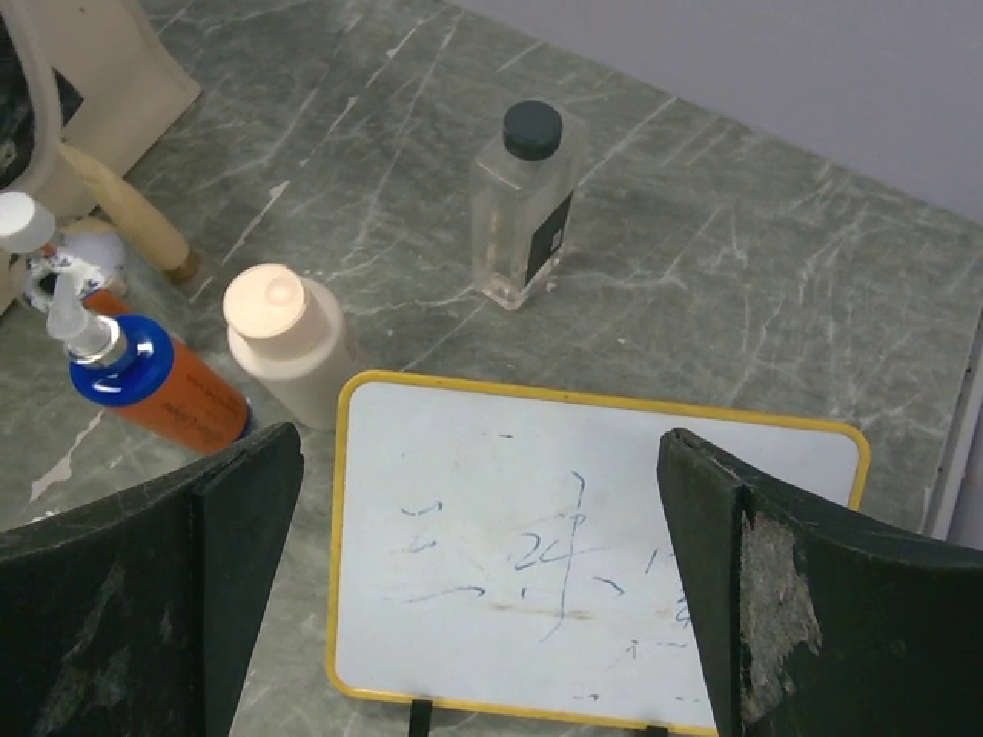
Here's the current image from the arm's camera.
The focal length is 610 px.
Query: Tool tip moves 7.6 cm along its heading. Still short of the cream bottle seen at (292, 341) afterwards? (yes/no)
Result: Yes.
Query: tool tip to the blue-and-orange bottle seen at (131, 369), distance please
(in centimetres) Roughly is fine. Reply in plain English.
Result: The distance from the fingertips to the blue-and-orange bottle seen at (131, 369) is 28 cm.
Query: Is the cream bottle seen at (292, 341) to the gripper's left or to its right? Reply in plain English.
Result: Relative to my fingers, the cream bottle seen at (292, 341) is on my left.
